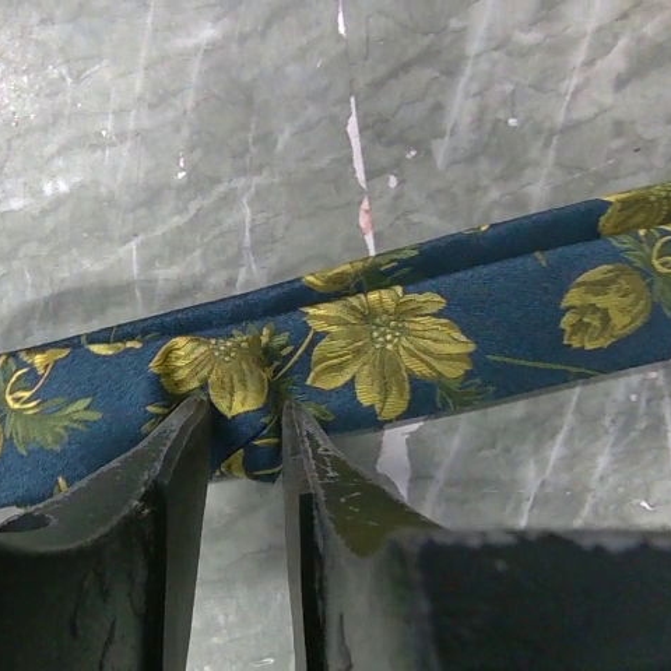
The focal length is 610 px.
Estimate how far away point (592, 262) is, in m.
0.154
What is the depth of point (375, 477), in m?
0.179
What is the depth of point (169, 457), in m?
0.102
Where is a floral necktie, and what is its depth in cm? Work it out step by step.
Position in the image: (548, 299)
Edges: (398, 249), (440, 412)
Apparent size = sqrt((440 - 398)^2 + (412 - 249)^2) = 168 px
True size: about 4.5 cm
Distance from the camera = focal length * true size / apparent size = 610 * 4.5 / 168 = 16.3 cm
